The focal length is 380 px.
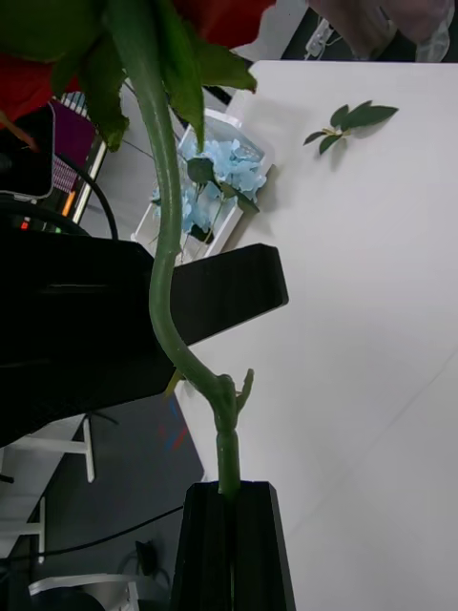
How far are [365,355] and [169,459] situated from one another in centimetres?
189.3

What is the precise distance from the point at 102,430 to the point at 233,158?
279.7 cm

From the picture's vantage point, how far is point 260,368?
62.9 centimetres

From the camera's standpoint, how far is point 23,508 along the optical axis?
12.083ft

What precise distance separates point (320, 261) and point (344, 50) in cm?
199.9

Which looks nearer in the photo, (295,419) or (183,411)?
(295,419)

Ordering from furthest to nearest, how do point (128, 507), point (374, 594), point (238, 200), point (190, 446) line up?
1. point (128, 507)
2. point (190, 446)
3. point (238, 200)
4. point (374, 594)

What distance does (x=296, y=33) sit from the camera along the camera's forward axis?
2.40 meters

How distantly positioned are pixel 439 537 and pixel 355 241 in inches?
14.60

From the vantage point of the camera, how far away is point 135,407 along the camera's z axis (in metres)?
2.65

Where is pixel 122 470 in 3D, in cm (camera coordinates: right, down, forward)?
(-69.0, 111.2, 253.8)

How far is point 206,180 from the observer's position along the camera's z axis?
0.77 metres

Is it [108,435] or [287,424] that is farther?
[108,435]

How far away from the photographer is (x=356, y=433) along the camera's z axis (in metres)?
0.46

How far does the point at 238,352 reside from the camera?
2.258 feet

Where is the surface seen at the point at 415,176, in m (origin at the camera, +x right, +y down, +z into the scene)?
(0.255, -0.174, 0.495)

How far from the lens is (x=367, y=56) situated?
1.70m

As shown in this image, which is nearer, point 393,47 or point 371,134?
point 371,134

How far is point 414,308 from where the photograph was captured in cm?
44.5

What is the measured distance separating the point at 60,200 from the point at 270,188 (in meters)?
1.60

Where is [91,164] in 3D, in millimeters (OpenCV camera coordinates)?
(-744, -795, 2086)

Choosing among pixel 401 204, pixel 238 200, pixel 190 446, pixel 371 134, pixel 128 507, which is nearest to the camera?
pixel 401 204

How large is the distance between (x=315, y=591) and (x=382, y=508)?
0.14 metres
